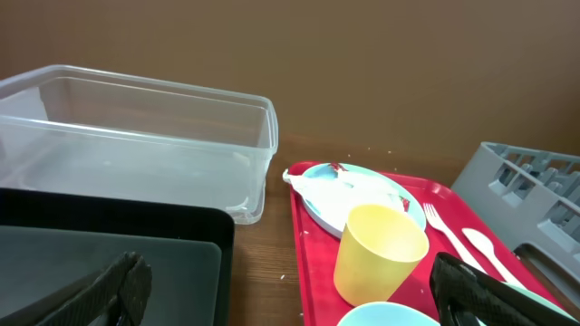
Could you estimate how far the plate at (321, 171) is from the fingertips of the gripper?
The distance from the fingertips to the plate at (321, 171) is 0.384 meters.

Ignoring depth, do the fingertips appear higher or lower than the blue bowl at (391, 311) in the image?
In the image, the fingertips appear higher than the blue bowl at (391, 311).

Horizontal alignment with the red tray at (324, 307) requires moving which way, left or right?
With the gripper as reference, the red tray sits to the right.

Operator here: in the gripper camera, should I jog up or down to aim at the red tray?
Judging by the wrist camera, the tool tip reaches alignment with the red tray by moving down.

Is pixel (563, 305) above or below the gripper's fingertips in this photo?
In the photo, pixel (563, 305) is below the gripper's fingertips.

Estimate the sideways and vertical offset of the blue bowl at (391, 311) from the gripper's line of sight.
Lining up the fingers on the blue bowl at (391, 311) means moving them 0.084 meters to the right and 0.142 meters down.

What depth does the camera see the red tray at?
The z-distance from the camera to the red tray is 0.280 meters.

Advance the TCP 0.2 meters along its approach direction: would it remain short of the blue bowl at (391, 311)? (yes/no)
No.

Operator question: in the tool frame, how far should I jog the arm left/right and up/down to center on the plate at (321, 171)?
Aligning the claw with the plate at (321, 171) in the gripper's own frame takes 0.049 meters to the right and 0.148 meters down.

